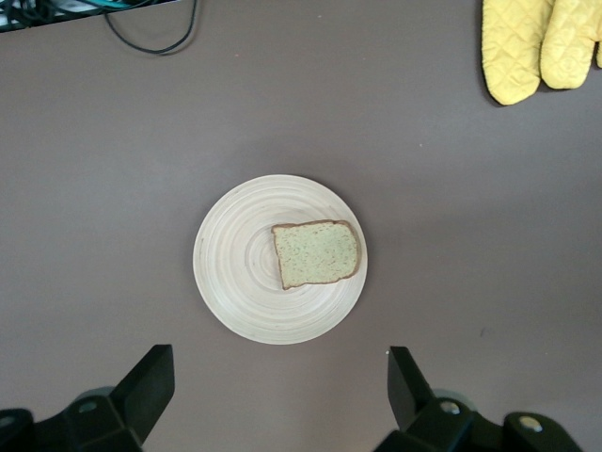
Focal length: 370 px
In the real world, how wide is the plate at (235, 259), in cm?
about 30.6 cm
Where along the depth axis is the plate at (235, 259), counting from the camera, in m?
about 0.658 m
